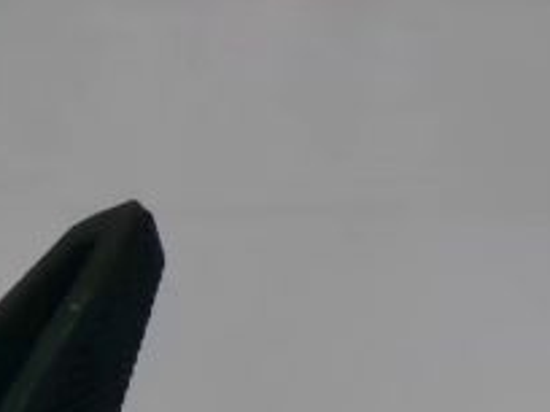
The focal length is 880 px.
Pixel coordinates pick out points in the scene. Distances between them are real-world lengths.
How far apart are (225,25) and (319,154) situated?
0.119 meters

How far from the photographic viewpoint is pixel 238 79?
41.8 centimetres

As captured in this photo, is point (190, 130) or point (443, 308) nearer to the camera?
point (443, 308)

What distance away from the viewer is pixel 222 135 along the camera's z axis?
38.5cm

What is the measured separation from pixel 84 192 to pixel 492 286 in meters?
0.163

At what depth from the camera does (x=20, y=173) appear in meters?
0.372

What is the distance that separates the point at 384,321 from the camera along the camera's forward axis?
0.296 m

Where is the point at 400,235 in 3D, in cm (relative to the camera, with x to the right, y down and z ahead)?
(4.8, 1.1, 32.9)

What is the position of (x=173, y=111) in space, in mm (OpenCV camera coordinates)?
(-42, -40, 401)

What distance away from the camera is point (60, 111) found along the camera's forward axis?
0.405 meters

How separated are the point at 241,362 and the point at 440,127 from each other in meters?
0.151

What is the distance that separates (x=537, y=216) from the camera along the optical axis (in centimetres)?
33.2

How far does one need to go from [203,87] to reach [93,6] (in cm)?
9.9

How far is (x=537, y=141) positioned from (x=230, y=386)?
17.8 centimetres

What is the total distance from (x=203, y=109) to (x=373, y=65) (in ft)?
0.276

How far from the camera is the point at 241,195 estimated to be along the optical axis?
353mm

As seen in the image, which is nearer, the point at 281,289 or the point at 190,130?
the point at 281,289

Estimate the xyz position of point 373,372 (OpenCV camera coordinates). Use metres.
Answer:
(0.032, 0.054, 0.280)

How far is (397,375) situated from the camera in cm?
27.8

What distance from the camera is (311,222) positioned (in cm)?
33.9
